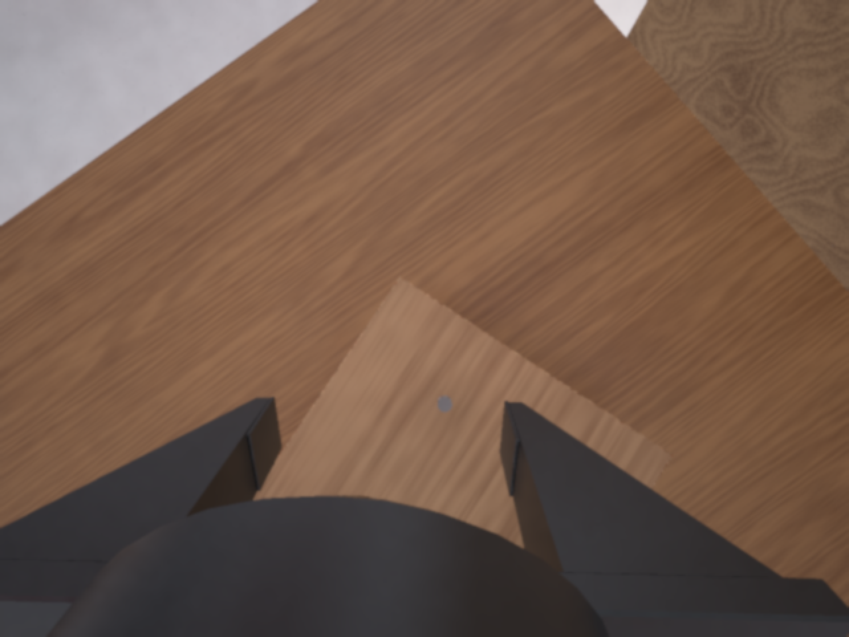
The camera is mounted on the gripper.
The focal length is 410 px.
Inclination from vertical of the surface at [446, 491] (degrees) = 90 degrees
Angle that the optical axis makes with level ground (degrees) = 84 degrees
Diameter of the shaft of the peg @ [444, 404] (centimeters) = 0.5 cm
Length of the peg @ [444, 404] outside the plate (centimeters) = 0.7 cm
